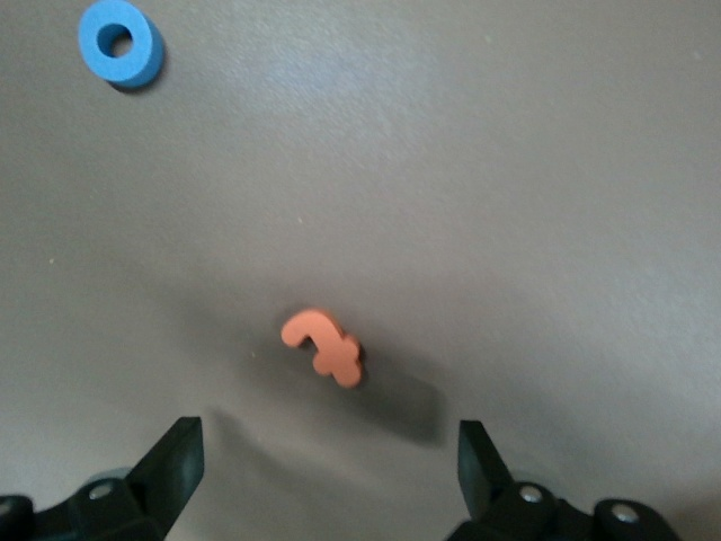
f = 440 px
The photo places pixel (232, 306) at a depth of 0.157 m.
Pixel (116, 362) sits 0.162 m from the camera.
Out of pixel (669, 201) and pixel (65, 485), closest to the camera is pixel (669, 201).
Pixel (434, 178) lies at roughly 0.148 m from the camera.
